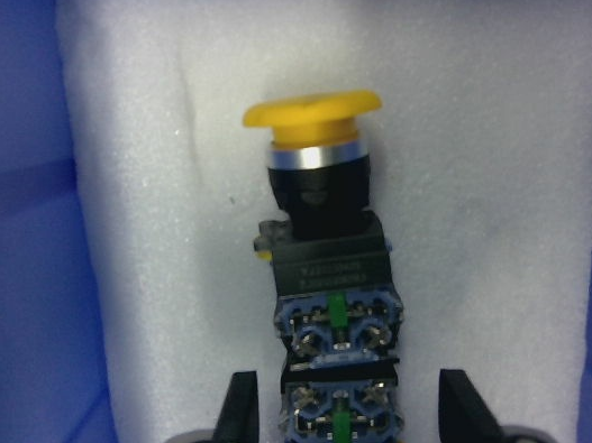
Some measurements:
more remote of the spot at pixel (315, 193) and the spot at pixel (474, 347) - the spot at pixel (474, 347)
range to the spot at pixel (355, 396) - 6 inches
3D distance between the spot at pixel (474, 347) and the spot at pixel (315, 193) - 3 inches
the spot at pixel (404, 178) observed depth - 7 inches
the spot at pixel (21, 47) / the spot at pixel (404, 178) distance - 5 inches
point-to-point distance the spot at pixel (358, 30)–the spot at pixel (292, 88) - 1 inch
